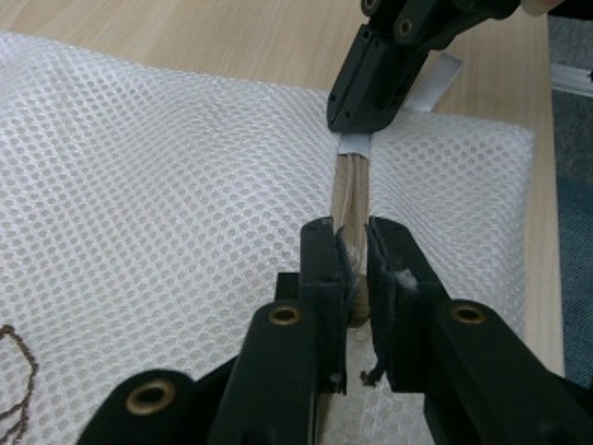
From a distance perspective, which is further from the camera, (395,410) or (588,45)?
(588,45)

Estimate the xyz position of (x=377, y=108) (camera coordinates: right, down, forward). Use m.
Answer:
(0.031, -0.043, 0.151)

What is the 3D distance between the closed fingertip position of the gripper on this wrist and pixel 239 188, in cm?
6.0

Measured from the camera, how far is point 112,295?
14.2 cm

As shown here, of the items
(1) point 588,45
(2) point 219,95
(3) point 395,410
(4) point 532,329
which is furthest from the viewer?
(1) point 588,45

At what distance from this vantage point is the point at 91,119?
0.174m

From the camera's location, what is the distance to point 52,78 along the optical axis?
17.8 cm

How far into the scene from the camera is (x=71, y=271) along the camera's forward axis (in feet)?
0.480

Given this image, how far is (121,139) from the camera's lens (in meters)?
0.169

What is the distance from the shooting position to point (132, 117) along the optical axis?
17.5cm

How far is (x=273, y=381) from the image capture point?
0.177 feet

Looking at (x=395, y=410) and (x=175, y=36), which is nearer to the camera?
(x=395, y=410)

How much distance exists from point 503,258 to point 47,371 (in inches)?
6.01

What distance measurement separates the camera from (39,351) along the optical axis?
133mm

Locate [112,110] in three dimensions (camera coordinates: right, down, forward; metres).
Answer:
(-0.078, -0.048, 0.176)

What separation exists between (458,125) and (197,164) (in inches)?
4.16

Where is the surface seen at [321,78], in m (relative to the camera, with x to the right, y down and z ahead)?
(0.012, -0.069, 0.192)

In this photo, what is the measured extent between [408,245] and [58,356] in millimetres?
118

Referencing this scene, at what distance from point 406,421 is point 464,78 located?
0.530 ft

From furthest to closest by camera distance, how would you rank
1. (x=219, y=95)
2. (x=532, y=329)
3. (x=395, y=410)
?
1. (x=219, y=95)
2. (x=532, y=329)
3. (x=395, y=410)

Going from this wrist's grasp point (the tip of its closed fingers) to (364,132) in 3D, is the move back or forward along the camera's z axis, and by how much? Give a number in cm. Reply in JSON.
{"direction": "forward", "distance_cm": 5.0}

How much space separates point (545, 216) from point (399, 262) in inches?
4.56

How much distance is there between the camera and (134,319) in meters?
0.128

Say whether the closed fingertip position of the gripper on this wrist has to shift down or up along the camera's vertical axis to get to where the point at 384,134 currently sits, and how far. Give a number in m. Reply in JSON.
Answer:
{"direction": "up", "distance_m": 0.044}

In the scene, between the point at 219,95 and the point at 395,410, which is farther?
the point at 219,95

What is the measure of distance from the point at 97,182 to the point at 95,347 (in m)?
0.068

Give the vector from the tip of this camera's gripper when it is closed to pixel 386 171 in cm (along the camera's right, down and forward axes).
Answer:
(1.9, -2.7, 4.3)
